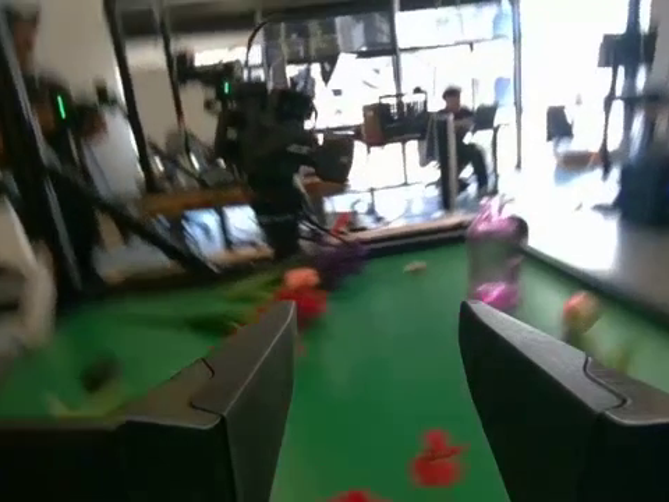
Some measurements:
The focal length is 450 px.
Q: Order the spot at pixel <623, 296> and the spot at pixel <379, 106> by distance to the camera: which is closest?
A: The spot at pixel <623, 296>
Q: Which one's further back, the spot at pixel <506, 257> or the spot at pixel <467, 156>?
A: The spot at pixel <467, 156>
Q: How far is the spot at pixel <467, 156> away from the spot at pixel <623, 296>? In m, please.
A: Approx. 3.90 m
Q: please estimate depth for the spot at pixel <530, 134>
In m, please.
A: Approx. 4.06 m
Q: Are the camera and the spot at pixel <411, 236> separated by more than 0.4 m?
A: Yes
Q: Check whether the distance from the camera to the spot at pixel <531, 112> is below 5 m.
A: Yes
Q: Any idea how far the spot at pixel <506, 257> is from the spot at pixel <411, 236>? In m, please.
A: Approx. 0.27 m
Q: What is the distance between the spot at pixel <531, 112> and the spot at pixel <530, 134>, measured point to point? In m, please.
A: Approx. 0.20 m
